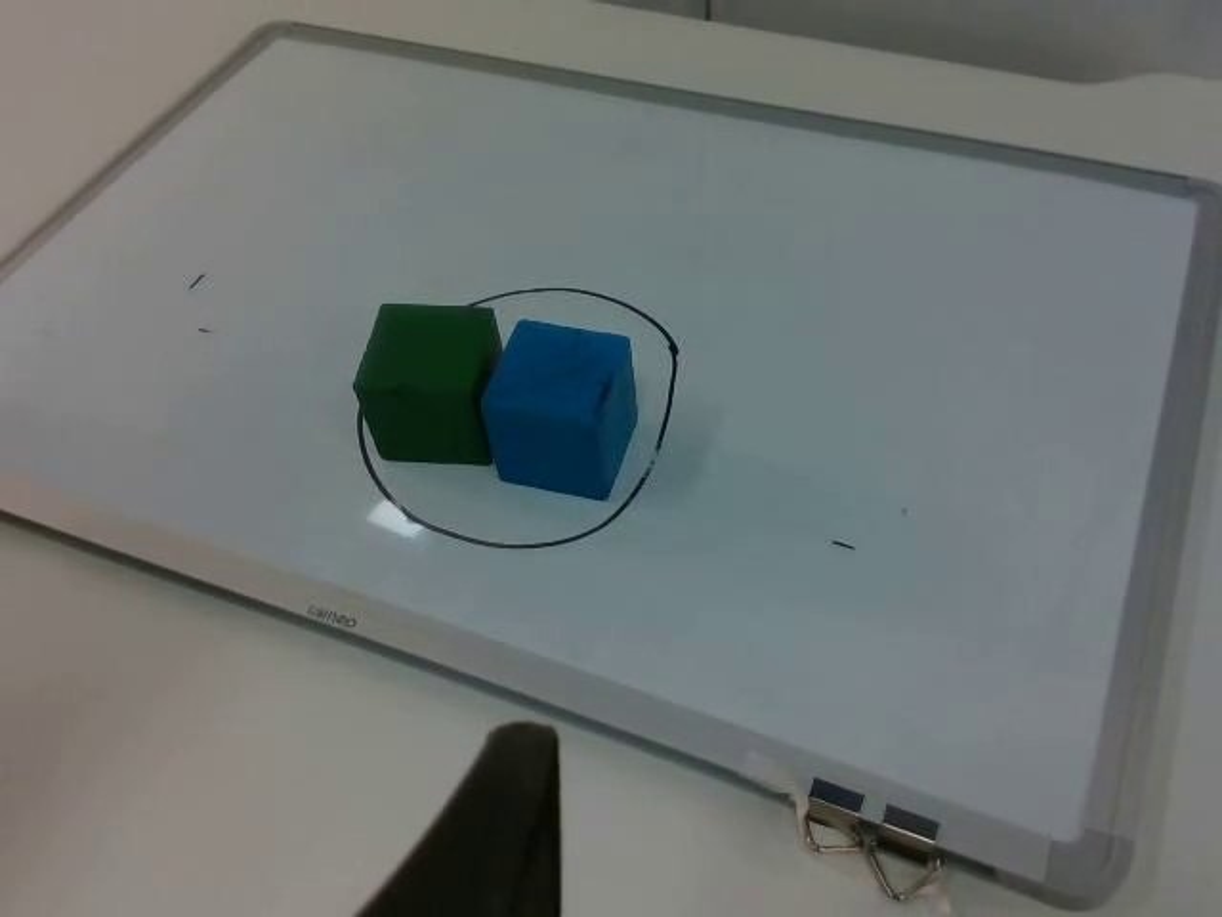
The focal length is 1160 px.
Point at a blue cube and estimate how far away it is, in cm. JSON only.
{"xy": [562, 405], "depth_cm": 45.4}
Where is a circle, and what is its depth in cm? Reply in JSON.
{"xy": [499, 539], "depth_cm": 48.3}
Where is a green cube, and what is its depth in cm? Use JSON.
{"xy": [430, 379], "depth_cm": 47.2}
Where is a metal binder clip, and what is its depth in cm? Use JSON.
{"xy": [871, 845], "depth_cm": 39.3}
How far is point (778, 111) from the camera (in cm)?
66.0
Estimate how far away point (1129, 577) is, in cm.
45.1
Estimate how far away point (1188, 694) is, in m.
0.42
